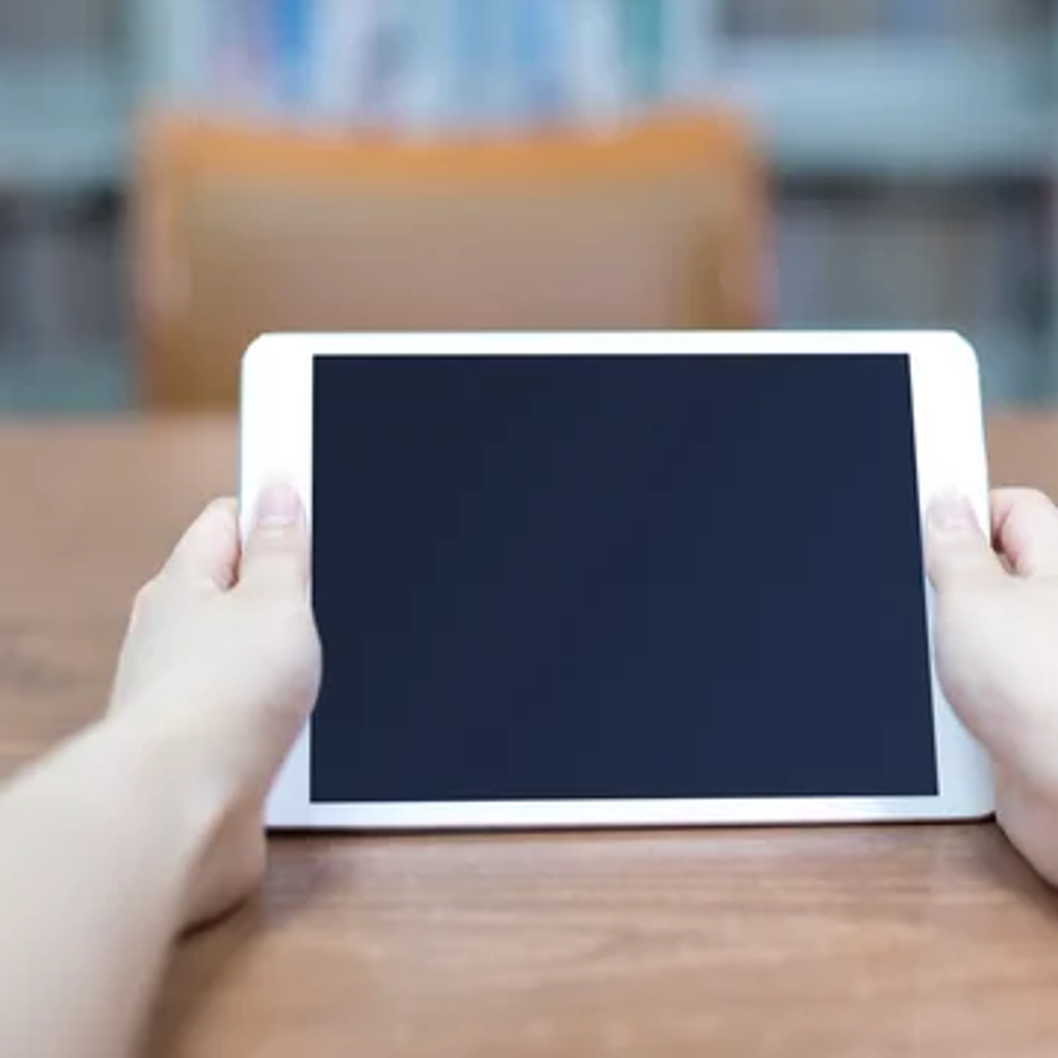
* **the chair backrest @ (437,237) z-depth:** 1.63 m
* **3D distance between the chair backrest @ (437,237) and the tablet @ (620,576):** 0.86 m
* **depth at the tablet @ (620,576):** 0.78 m
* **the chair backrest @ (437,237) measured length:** 0.38 m
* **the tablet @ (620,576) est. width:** 0.20 m
